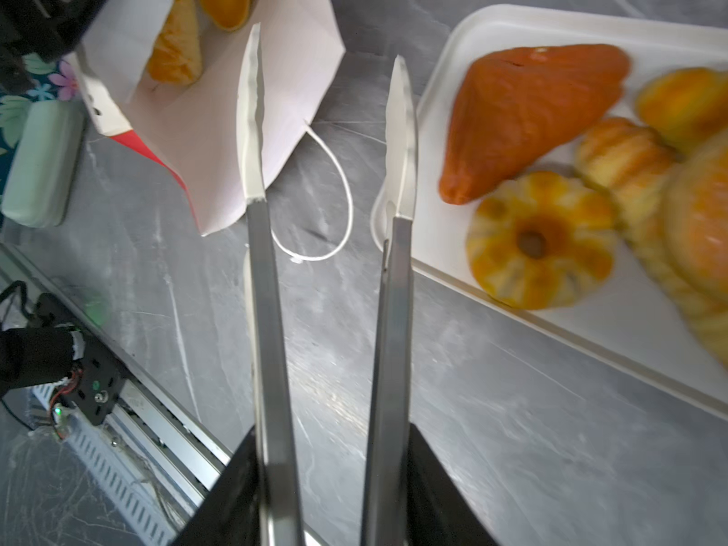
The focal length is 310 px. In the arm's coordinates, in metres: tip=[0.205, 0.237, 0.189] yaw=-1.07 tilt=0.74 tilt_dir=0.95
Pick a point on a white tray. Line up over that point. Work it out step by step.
White tray: pixel (625, 325)
Where the gripper would land: (328, 439)
Gap right in the picture ≈ 0.149 m
Gap up in the picture ≈ 0.033 m
Picture right, in the arm's axes = (cos(yaw), sin(yaw)) = (cos(-1.07), sin(-1.07)) = (0.480, -0.877)
Picture up, in the arm's axes = (-sin(yaw), cos(yaw)) = (0.877, 0.480)
Move = gap right × picture right + gap up × picture up = 0.149 × (0.480, -0.877) + 0.033 × (0.877, 0.480) = (0.100, -0.115) m
Goal = tip + move = (0.205, 0.237) + (0.100, -0.115) = (0.305, 0.122) m
Distance to move = √(0.100² + (-0.115)²) = 0.152 m
Lined up before moving (within 0.02 m)? 0.152 ≥ 0.02, so no
